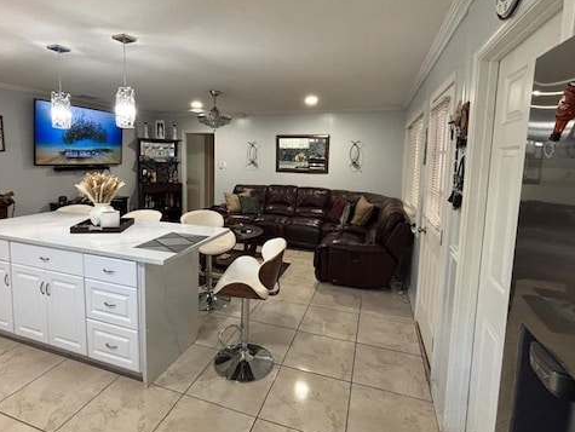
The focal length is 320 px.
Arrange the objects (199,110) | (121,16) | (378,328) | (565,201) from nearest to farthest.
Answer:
(565,201), (121,16), (378,328), (199,110)

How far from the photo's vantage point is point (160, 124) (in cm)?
657

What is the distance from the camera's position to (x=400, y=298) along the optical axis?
12.4 ft

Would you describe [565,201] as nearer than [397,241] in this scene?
Yes

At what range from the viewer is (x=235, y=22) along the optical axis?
203cm

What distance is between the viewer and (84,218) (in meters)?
3.01

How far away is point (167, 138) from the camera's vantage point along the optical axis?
6763 mm

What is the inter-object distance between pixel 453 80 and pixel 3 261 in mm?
3469

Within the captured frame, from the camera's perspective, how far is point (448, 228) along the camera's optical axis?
202 cm

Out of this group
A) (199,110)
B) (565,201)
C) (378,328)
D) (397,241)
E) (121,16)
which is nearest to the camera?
(565,201)

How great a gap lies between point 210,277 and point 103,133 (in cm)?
379

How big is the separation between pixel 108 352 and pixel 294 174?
4.61 metres

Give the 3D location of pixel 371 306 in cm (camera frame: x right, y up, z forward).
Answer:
(85, -93, 353)

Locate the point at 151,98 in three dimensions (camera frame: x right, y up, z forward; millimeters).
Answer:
(-2225, 1929, 4921)

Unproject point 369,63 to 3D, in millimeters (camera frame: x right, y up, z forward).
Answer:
(774, 1467, 2996)

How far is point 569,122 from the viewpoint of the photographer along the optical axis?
0.64 m

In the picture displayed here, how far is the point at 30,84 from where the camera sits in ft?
12.8

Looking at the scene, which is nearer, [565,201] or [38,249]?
[565,201]

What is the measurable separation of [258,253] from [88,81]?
329 centimetres

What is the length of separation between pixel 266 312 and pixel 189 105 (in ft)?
13.5

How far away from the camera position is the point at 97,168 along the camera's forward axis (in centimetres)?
554

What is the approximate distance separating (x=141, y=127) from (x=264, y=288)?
5.71m

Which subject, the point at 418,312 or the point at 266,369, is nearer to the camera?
the point at 266,369
